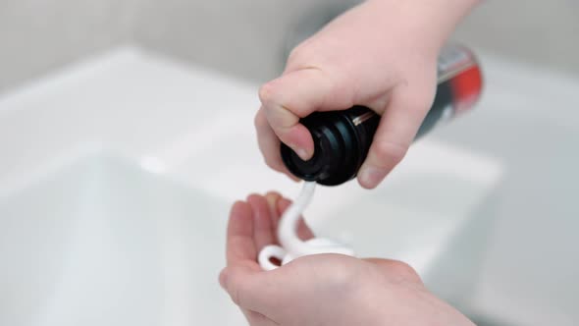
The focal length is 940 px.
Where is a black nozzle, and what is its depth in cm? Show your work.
Pixel: (335, 145)
Endpoints: (296, 176), (374, 113)
Span in the image = √((374 - 296)² + (176 - 113)²) = 100 px
Actual span ≈ 5.8 cm
Distance = focal length × actual span / span in the image = 940 × 5.8 / 100 = 54.5 cm
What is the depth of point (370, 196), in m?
0.73
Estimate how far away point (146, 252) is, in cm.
72.5
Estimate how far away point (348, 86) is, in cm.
55.1
